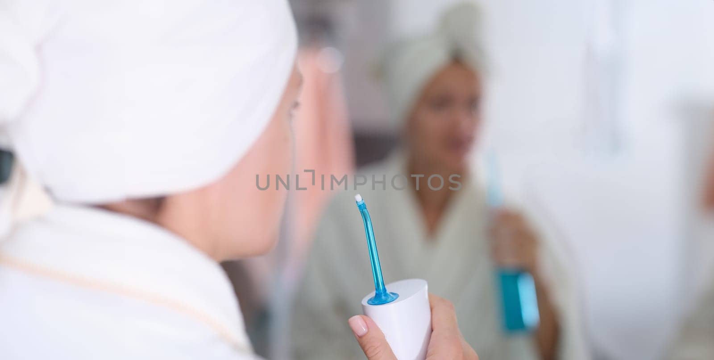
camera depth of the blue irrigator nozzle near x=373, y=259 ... 19.7 inches.
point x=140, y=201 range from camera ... 21.5 inches.
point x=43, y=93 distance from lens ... 20.2 inches.
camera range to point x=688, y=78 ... 25.3 inches.
